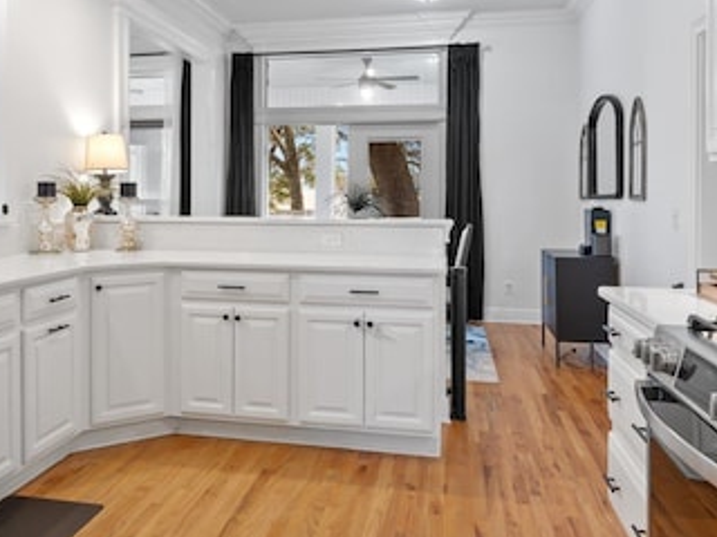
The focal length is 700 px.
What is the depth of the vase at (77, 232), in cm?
396.5
